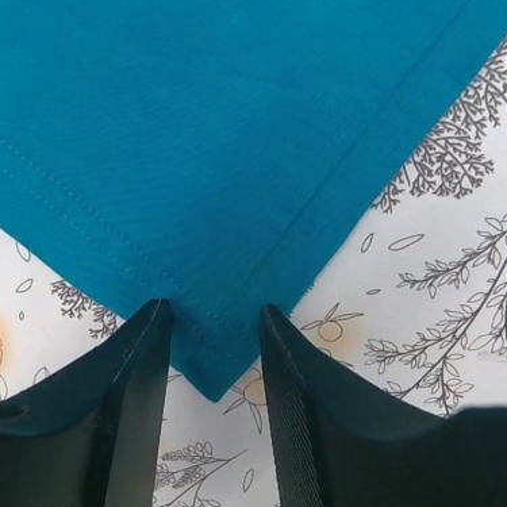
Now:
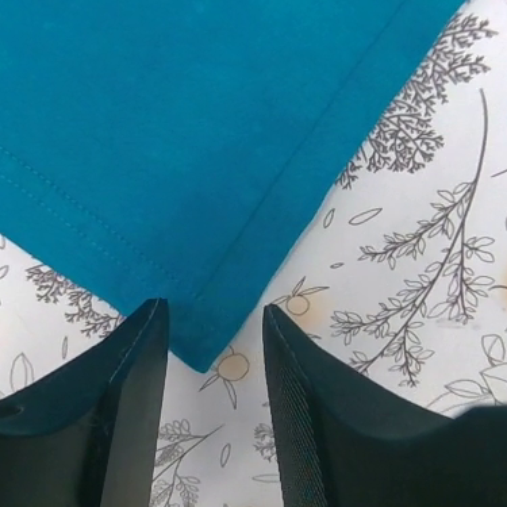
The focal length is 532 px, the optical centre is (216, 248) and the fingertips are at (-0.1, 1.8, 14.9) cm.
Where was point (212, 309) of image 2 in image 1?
[232, 333]
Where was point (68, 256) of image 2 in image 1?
[88, 270]
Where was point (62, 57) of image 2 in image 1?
[91, 66]
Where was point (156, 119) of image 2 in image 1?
[184, 134]
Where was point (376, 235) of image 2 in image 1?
[417, 262]
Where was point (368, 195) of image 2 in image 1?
[410, 220]
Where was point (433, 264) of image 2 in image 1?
[476, 294]
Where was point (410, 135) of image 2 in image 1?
[458, 159]
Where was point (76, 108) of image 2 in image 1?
[102, 119]
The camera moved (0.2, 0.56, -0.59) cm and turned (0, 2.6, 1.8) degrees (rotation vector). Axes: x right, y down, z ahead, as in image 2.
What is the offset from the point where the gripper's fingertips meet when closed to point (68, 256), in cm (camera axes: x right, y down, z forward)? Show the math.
In image 1: (88, 270)
Lens distortion: small
Without the rotation = (88, 270) rotated by (0, -2.6, -1.8) degrees = (63, 275)
Shift in y = 275 - 256 = 19 px
Pixels from centre = 275 - 248 = 27 px
Depth = (focal length * move down - pixels from centre * move ahead) / shift = (532 * 0.56 - 27 * (-0.59)) / 19 = (297.92 - (-15.93)) / 19 = 313.85 / 19 = 16.5 cm
Right of the camera = (x - centre x) * depth / focal length = (68 - 216) * 16.5 / 532 = -4.6 cm
Down from the camera = (y - centre y) * depth / focal length = (256 - 248) * 16.5 / 532 = 0.2 cm
Offset = (right, down, depth) - fingertips = (-4.6, 0.2, 16.5) - (-0.1, 1.8, 14.9) = (-4.5, -1.6, 1.6) cm
If I closed now, would that point be between the fingertips? no
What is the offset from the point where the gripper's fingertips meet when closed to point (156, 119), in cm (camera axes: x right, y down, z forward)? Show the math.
In image 1: (184, 134)
Lens distortion: small
Without the rotation = (184, 134) rotated by (0, -2.6, -1.8) degrees = (156, 135)
Shift in y = 135 - 119 = 16 px
Pixels from centre = 135 - 248 = -113 px
Depth = (focal length * move down - pixels from centre * move ahead) / shift = (532 * 0.56 - (-113) * (-0.59)) / 16 = (297.92 - 66.67) / 16 = 231.25 / 16 = 14.5 cm
Right of the camera = (x - centre x) * depth / focal length = (156 - 216) * 14.5 / 532 = -1.6 cm
Down from the camera = (y - centre y) * depth / focal length = (119 - 248) * 14.5 / 532 = -3.5 cm
Offset = (right, down, depth) - fingertips = (-1.6, -3.5, 14.5) - (-0.1, 1.8, 14.9) = (-1.5, -5.3, -0.4) cm
If I closed now, would that point be between the fingertips? no
